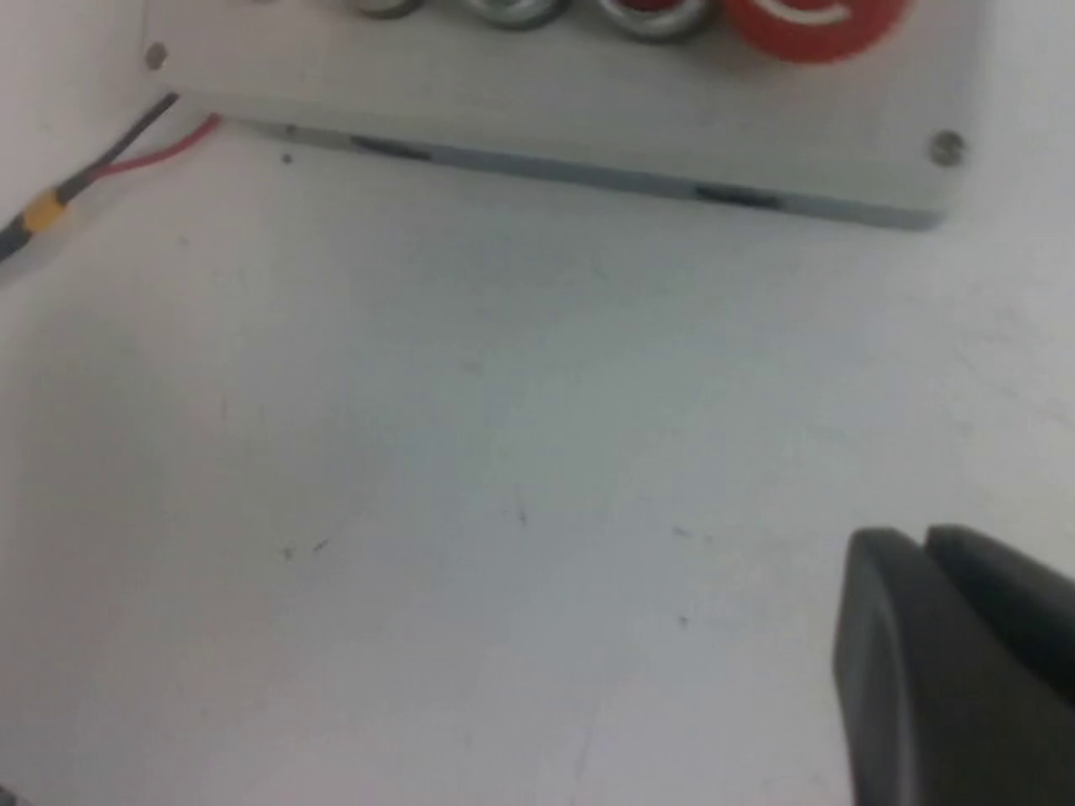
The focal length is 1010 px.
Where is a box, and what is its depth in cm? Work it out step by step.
Location: (555, 103)
Opposite edges: (225, 114), (973, 114)
Apparent size = 973 − 225 = 748 px
Physical size ≈ 18.6 cm
Depth = focal length × physical size / apparent size = 1010 × 18.6 / 748 = 25.1 cm
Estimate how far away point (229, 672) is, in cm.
33.7
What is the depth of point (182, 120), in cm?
34.3
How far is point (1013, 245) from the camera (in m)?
0.267
